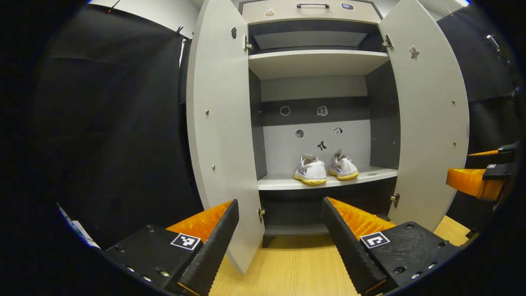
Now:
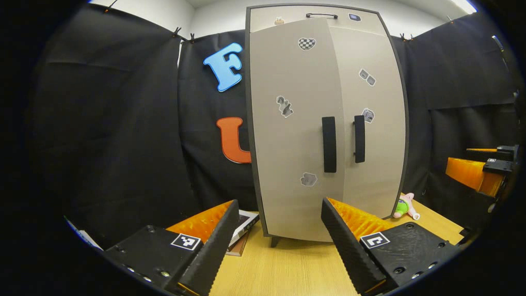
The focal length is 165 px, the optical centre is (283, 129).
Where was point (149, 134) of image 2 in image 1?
[148, 128]
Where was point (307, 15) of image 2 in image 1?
[298, 6]
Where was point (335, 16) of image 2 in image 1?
[327, 6]
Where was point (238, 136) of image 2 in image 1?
hidden
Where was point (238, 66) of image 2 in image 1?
hidden
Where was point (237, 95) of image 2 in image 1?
hidden
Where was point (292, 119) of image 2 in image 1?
moved
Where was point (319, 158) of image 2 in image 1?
moved
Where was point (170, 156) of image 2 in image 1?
[168, 152]
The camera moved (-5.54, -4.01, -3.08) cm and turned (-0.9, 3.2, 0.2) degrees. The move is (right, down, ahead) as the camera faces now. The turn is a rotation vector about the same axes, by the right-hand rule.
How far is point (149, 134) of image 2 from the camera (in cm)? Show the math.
Same point in image 1: (148, 128)
Lens distortion: too large to triangulate
Estimated depth ≈ 65.4 cm
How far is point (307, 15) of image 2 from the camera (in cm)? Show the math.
Same point in image 1: (298, 6)
Lens distortion: too large to triangulate
Estimated depth ≈ 44.3 cm
